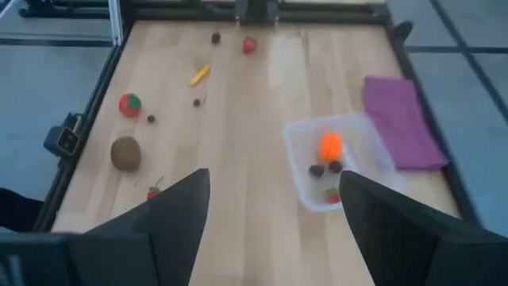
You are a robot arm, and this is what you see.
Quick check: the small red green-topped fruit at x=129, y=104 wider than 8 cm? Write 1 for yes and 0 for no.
0
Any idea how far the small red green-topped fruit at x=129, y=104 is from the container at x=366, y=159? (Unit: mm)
502 mm.
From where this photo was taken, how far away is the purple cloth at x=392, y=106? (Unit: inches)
22.4 in.
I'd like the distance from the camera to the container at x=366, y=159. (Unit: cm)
51.0 cm.
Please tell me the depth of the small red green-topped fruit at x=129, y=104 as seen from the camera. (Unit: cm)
54.5 cm.
